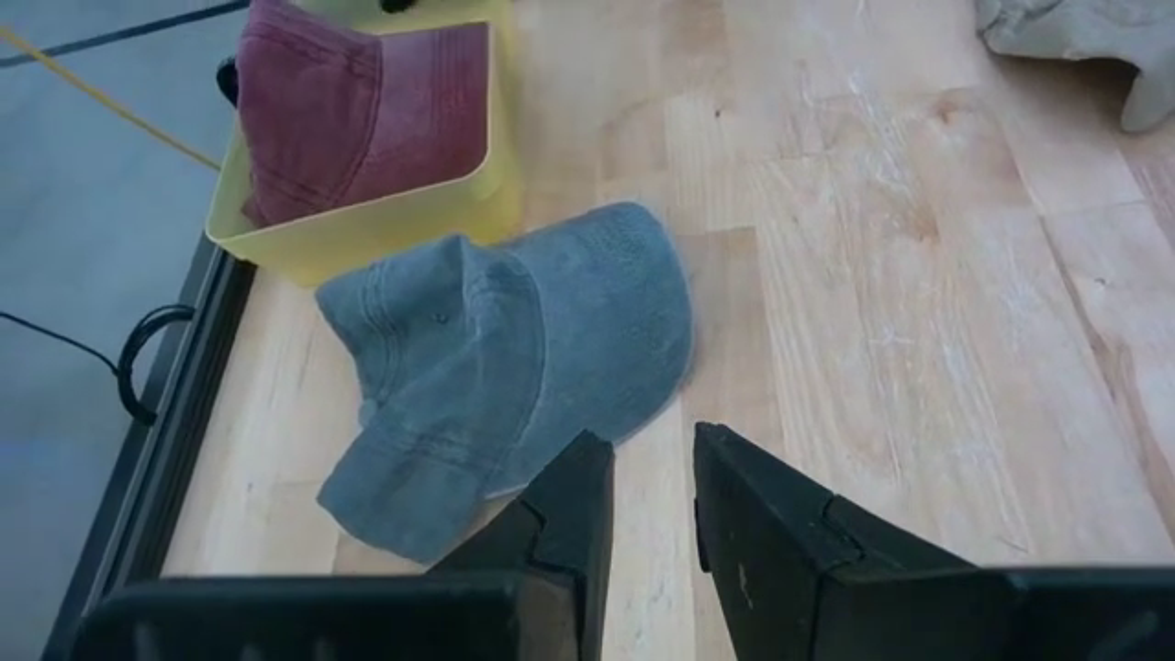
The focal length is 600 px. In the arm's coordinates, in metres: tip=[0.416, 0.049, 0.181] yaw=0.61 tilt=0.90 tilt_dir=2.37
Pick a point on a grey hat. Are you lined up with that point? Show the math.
Grey hat: at (520, 338)
Where the gripper would land, going straight down: (714, 583)
Offset right in the image ~ -0.077 m
Offset up in the image ~ 0.104 m
Image right, in the arm's axes = (cos(yaw), sin(yaw)) = (cos(0.61), sin(0.61)) = (0.820, 0.573)
Image up, in the arm's axes = (-sin(yaw), cos(yaw)) = (-0.573, 0.820)
Move = offset right * image right + offset up * image up = -0.077 * (0.820, 0.573) + 0.104 * (-0.573, 0.820) = (-0.123, 0.041) m
Goal = tip + move = (0.416, 0.049) + (-0.123, 0.041) = (0.293, 0.090) m
Length of the move = sqrt((-0.123)**2 + 0.041**2) = 0.130 m
Lined up (within 0.02 m)? 0.130 >= 0.02, so no
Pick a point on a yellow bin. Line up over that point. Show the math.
Yellow bin: at (324, 245)
Where the gripper would land, going straight down: (714, 583)
Offset right in the image ~ -0.219 m
Offset up in the image ~ 0.201 m
Image right, in the arm's axes = (cos(yaw), sin(yaw)) = (cos(0.61), sin(0.61)) = (0.820, 0.573)
Image up, in the arm's axes = (-sin(yaw), cos(yaw)) = (-0.573, 0.820)
Move = offset right * image right + offset up * image up = -0.219 * (0.820, 0.573) + 0.201 * (-0.573, 0.820) = (-0.295, 0.039) m
Goal = tip + move = (0.416, 0.049) + (-0.295, 0.039) = (0.121, 0.088) m
Length of the move = sqrt((-0.295)**2 + 0.039**2) = 0.298 m
Lined up already (within 0.02 m)? 0.298 >= 0.02, so no
